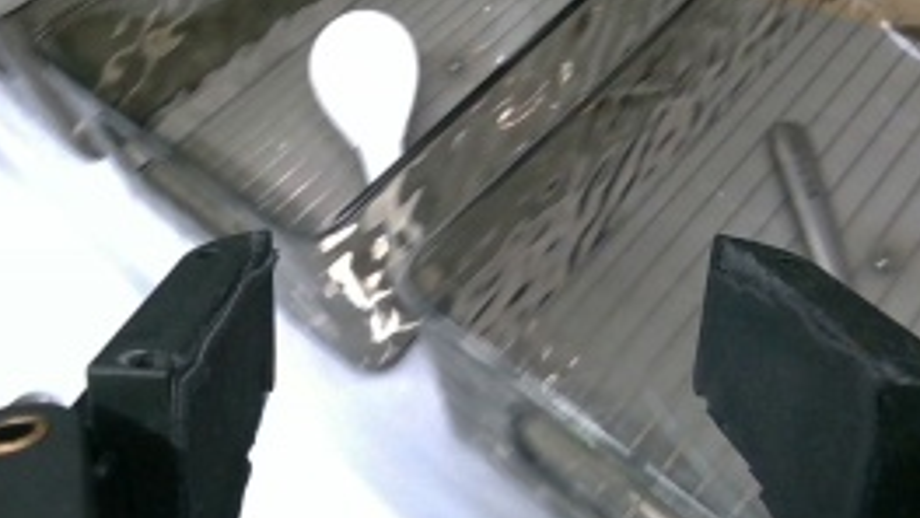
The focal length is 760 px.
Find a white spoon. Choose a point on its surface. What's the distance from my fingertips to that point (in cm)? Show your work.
Where the fingertips would meet: at (472, 272), depth ≈ 11.2 cm
White spoon: at (365, 54), depth ≈ 31.1 cm
Ahead = object depth − fingertip depth = 31.1 − 11.2 = 19.9 cm
Right of the fingertips ≈ -2.8 cm
Down from the fingertips ≈ -7.7 cm
Total distance = √(ahead² + right² + down²) = √(19.9² + (-2.8)² + (-7.7)²) = 21.5 cm
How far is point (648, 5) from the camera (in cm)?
25.9
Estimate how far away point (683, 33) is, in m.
0.227
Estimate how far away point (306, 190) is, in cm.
29.8
